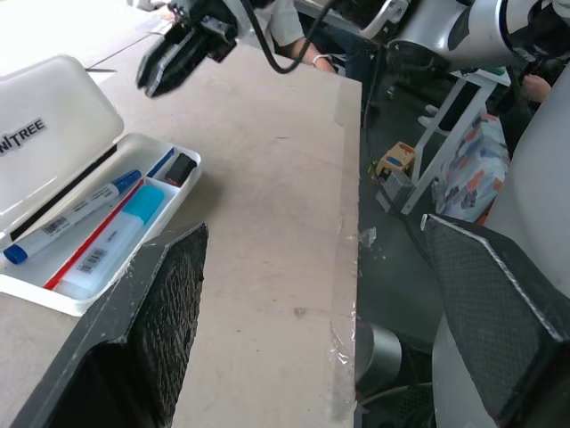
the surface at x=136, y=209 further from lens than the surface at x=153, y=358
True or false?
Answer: True.
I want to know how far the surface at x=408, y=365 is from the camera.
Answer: 39.4 centimeters.
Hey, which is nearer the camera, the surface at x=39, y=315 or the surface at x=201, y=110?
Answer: The surface at x=39, y=315.
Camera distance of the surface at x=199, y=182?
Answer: 35.5 centimeters.
